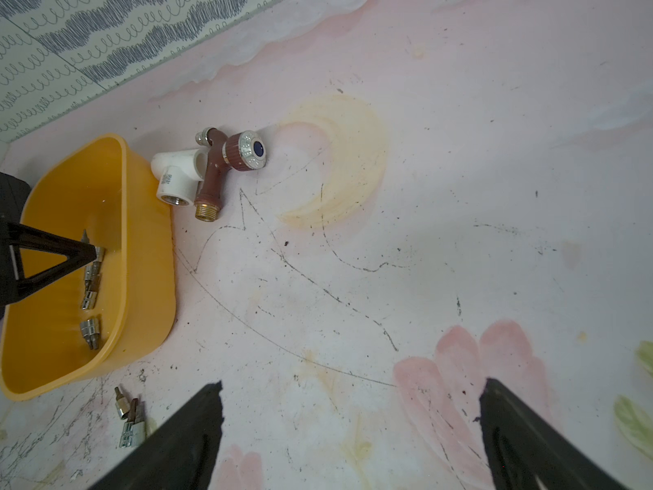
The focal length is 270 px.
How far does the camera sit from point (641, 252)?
17.1cm

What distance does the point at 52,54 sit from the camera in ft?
1.55

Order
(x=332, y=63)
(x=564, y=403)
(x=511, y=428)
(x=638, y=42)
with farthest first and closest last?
(x=332, y=63) > (x=638, y=42) > (x=564, y=403) > (x=511, y=428)

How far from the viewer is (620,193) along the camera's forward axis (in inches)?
7.21

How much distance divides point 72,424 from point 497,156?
1.652ft

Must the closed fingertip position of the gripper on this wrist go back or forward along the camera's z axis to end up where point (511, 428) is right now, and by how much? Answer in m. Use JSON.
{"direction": "back", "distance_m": 0.022}

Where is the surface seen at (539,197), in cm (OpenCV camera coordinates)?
(16.9, -3.5, 20.3)

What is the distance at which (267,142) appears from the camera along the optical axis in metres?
0.33

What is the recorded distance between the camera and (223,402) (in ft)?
0.87

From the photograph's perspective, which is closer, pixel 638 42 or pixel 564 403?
pixel 564 403

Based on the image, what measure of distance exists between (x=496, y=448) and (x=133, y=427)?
32.9 cm

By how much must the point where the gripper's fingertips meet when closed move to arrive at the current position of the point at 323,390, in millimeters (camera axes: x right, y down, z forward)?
(-10, 64, 136)

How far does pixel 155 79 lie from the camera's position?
0.45 metres

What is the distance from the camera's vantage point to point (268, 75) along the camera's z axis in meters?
0.36

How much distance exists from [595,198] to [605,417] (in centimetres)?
13.9

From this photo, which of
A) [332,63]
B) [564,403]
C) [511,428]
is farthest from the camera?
[332,63]

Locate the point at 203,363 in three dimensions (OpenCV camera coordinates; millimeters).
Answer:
(-119, 108, 283)

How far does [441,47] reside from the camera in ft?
0.89

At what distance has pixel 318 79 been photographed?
1.065ft

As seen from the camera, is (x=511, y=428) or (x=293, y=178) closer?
(x=511, y=428)

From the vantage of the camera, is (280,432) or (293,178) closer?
(280,432)

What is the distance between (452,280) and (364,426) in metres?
0.13

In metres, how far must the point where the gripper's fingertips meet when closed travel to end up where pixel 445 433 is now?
0.14

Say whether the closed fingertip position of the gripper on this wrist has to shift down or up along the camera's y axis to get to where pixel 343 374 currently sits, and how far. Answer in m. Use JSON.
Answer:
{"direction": "down", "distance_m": 0.051}

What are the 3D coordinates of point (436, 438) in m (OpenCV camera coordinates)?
(0.079, 0.128, 0.192)

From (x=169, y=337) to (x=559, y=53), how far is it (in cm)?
45.7

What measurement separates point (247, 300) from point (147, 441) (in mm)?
211
